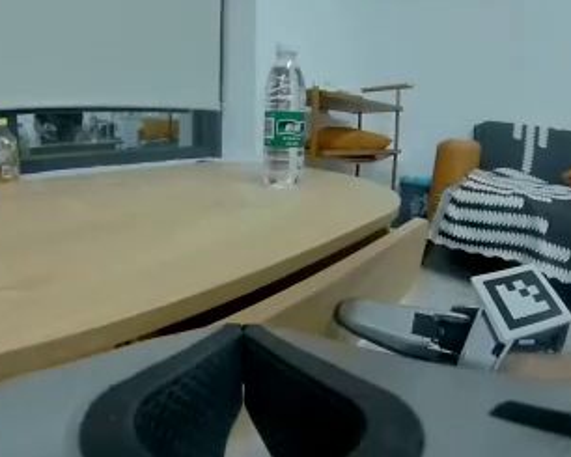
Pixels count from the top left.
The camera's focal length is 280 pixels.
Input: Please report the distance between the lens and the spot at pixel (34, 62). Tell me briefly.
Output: About 61.1 cm from the camera.
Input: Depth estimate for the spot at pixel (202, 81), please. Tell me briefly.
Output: Roughly 109.4 cm.
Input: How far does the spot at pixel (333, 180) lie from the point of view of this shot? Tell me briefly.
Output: Its depth is about 55.1 cm.
